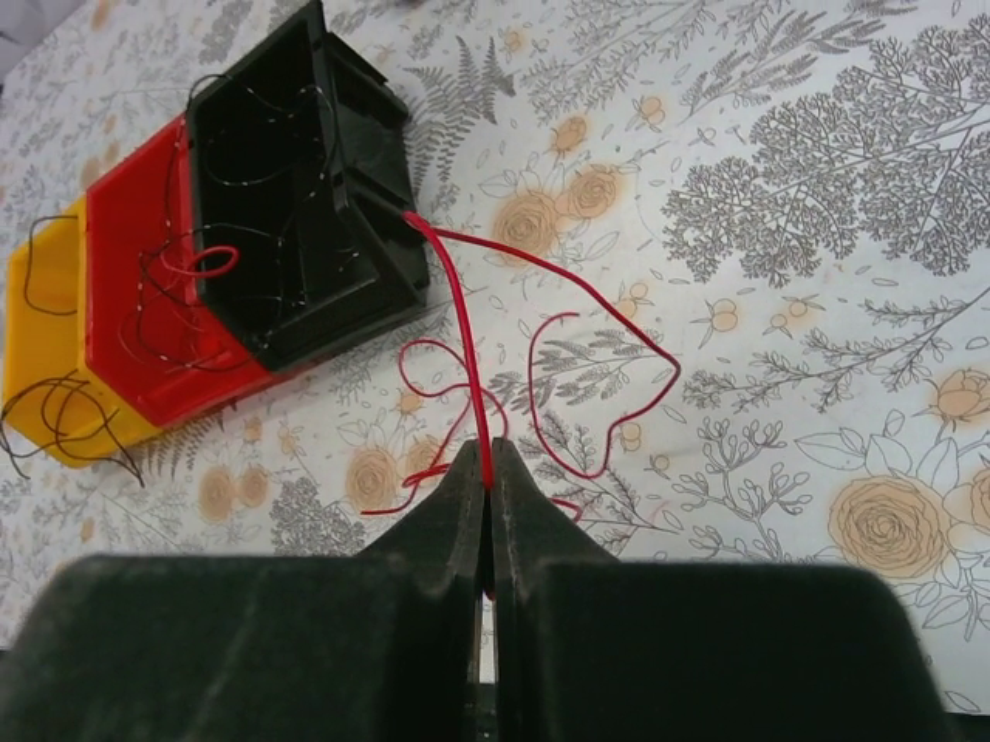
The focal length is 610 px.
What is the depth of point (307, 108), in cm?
39.2
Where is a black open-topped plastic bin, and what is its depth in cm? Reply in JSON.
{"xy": [297, 147], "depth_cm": 42.5}
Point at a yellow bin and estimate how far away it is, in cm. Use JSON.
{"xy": [47, 374], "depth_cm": 48.0}
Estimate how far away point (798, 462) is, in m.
0.25
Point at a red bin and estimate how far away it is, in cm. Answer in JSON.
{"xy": [160, 348], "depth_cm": 44.0}
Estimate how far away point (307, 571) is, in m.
0.03
